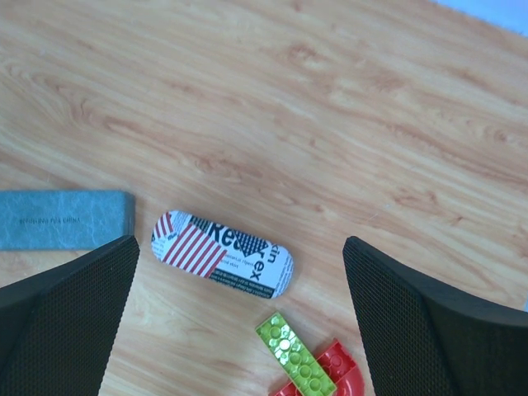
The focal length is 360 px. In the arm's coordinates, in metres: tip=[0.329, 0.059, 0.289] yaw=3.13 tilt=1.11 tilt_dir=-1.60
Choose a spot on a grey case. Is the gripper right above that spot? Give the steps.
Grey case: at (49, 219)
Going straight down, the gripper lands at: (242, 266)
Error right in the image ≈ -0.214 m
Error up in the image ≈ 0.051 m
Image right, in the arm's axes = (cos(yaw), sin(yaw)) = (cos(3.13), sin(3.13)) = (-1.000, 0.012)
Image up, in the arm's axes = (-sin(yaw), cos(yaw)) = (-0.012, -1.000)
Move = error right × image right + error up × image up = -0.214 × (-1.000, 0.012) + 0.051 × (-0.012, -1.000) = (0.213, -0.054) m
New position = tip + move = (0.329, 0.059) + (0.213, -0.054) = (0.542, 0.005) m
Length of the move = √(0.213² + (-0.054)²) = 0.220 m
Lined up (within 0.02 m)? 0.220 ≥ 0.02, so no
